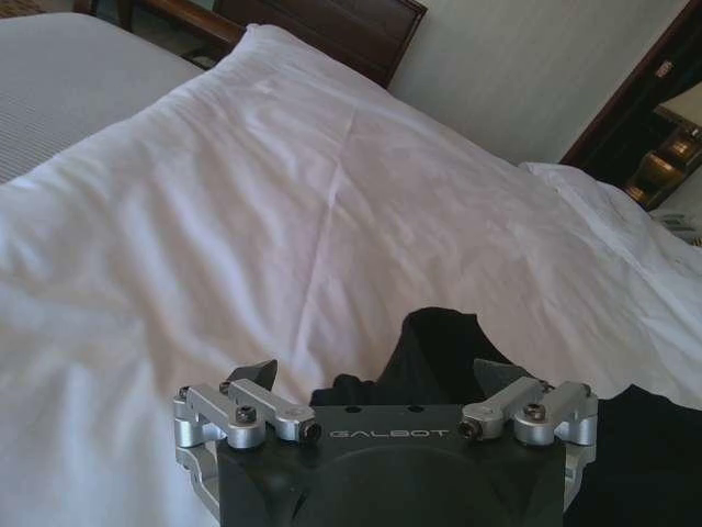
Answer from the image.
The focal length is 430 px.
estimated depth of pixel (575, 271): 0.83m
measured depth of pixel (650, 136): 2.87m
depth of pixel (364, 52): 2.64m
